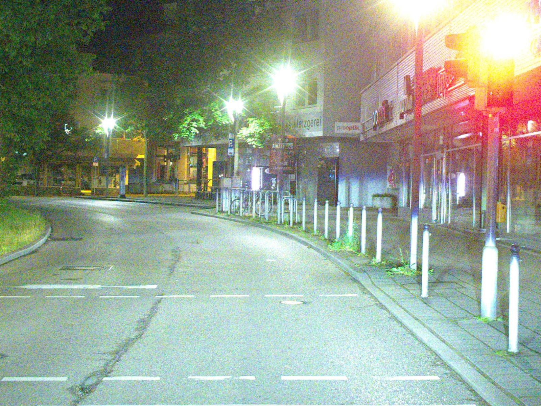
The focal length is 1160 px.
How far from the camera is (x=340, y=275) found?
17853 millimetres

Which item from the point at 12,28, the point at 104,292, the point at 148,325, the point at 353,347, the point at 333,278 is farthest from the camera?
the point at 12,28

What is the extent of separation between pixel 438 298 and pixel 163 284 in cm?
435

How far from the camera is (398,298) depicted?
14.5 m

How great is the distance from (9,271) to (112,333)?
7398 millimetres

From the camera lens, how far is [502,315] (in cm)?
1178

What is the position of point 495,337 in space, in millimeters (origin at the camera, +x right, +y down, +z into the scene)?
(2108, 1249, 10820)

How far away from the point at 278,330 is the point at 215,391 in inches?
137

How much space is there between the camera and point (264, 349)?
1040cm

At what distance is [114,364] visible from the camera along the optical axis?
9466 millimetres

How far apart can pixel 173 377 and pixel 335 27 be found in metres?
45.7

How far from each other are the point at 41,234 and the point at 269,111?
2974 centimetres

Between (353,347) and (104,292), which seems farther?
(104,292)

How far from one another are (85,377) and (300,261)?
12.1 meters

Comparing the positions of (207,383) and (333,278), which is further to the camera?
(333,278)

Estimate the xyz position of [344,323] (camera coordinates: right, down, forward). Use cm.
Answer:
(78, 127, 1226)

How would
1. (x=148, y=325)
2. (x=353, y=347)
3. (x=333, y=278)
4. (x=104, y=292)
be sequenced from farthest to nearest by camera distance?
1. (x=333, y=278)
2. (x=104, y=292)
3. (x=148, y=325)
4. (x=353, y=347)

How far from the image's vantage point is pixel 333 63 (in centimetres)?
5342

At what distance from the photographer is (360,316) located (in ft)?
42.4

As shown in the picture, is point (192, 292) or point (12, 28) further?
point (12, 28)

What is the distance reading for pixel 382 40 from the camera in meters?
44.1

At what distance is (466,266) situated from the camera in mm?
19030

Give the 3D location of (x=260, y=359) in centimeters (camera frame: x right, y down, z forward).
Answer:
(-8, 131, 978)
